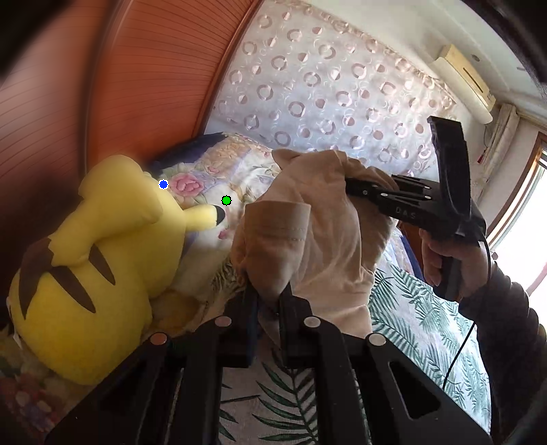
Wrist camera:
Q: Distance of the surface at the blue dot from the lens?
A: ~51.3 cm
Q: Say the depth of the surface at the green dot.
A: ~62.5 cm
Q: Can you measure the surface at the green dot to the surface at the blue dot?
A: ~19.4 cm
